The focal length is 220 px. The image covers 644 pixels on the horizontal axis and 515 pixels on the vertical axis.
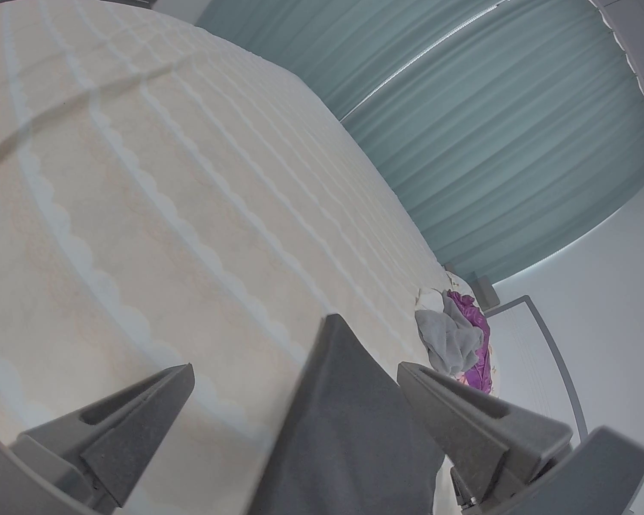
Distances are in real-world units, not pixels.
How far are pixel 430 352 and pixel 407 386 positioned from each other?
1.427 ft

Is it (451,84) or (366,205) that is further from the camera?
(451,84)

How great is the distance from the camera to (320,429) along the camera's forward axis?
0.148 m

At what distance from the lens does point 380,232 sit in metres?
0.568

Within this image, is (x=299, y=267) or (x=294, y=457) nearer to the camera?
(x=294, y=457)

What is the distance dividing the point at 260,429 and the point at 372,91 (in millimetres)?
1675

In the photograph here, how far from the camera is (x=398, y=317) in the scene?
0.396m

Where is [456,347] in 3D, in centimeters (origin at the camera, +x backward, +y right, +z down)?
(-42.9, 29.6, 19.1)

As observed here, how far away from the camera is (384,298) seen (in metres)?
0.387

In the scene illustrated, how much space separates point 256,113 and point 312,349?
40.4 centimetres

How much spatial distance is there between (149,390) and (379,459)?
0.231 m

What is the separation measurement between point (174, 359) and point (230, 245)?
0.107 m

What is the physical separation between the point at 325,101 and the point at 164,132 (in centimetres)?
150.5

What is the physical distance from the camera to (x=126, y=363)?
8.6 cm

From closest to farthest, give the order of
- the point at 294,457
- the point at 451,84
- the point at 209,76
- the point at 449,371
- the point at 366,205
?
the point at 294,457
the point at 209,76
the point at 449,371
the point at 366,205
the point at 451,84

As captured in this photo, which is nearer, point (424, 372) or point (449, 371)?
point (424, 372)

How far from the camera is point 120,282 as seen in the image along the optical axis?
0.103m

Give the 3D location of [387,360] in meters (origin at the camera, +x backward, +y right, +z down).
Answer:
(-0.301, 0.097, 0.148)

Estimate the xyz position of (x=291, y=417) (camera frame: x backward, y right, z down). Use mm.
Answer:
(-141, -20, 118)

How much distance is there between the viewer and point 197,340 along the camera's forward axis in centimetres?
12.6

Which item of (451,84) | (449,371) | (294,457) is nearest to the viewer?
(294,457)

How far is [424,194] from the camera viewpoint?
146.6 centimetres

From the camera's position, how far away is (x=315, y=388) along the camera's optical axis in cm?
16.5
